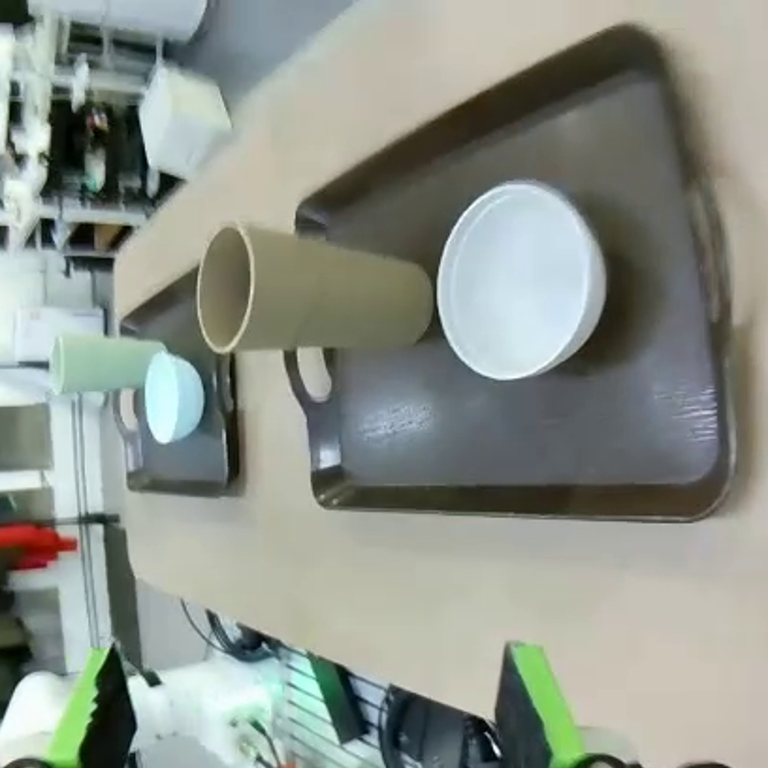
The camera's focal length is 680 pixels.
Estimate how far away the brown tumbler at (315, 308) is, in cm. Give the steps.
Real size ≈ 7.7 cm
Edges: (315, 238), (315, 347)
Apparent size = 347 − 238 = 109 px
Depth = focal length × real size / apparent size = 680 × 7.7 / 109 = 48.0 cm
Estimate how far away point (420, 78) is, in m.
0.491
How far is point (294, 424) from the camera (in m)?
0.696
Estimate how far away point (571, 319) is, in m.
0.390
